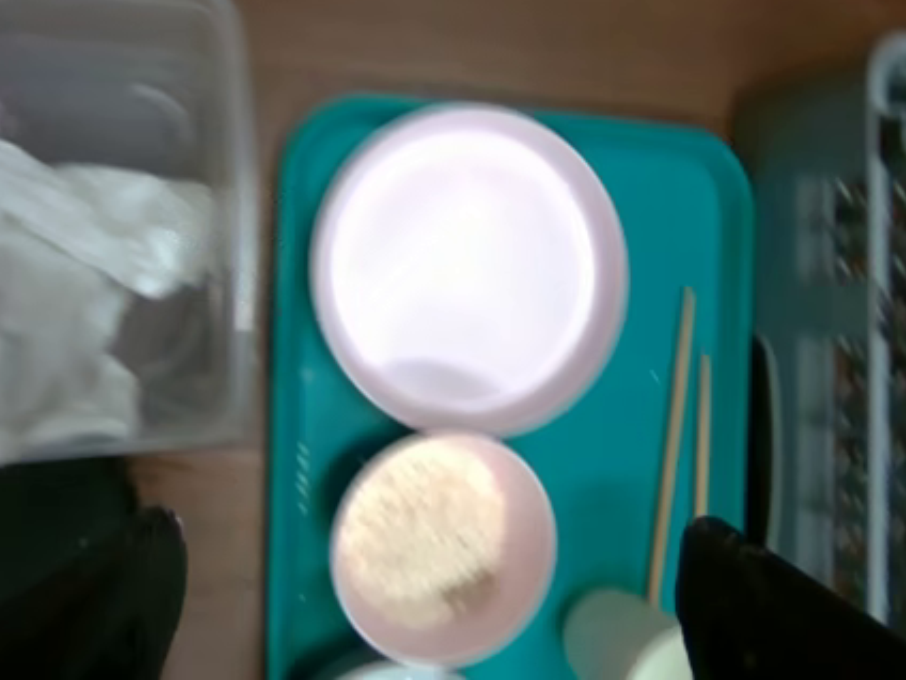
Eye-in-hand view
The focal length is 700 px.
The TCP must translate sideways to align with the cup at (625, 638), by 10.5 cm to the right.
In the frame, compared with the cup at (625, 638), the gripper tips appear higher.
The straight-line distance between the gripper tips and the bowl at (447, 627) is 31.6 cm.
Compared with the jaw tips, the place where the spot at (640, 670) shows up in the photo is lower.
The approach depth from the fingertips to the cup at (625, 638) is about 18.7 cm.
